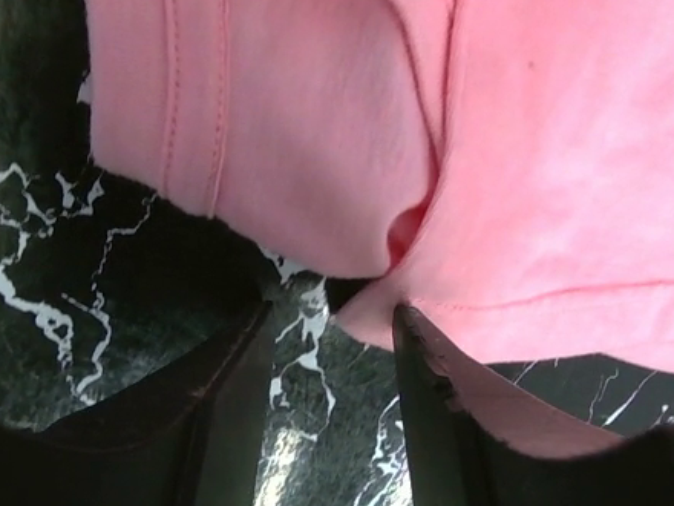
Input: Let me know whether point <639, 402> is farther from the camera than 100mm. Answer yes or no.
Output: Yes
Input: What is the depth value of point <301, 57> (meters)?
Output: The depth is 0.110m.
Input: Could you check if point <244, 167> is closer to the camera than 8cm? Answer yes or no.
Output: No
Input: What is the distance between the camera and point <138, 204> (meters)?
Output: It's about 0.127m away.
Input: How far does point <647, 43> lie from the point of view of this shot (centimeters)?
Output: That's 14.7cm.
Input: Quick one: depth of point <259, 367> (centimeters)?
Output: Its depth is about 14.5cm.
